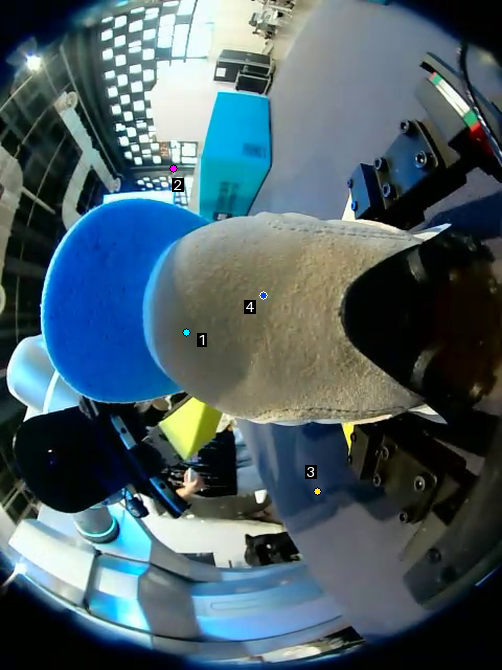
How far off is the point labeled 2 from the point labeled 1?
about 670.9 cm
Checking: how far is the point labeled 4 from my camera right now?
about 6.3 cm
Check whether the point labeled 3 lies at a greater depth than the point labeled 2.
no
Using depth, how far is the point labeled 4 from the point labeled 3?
about 23.0 cm
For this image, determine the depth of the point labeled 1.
about 6.9 cm
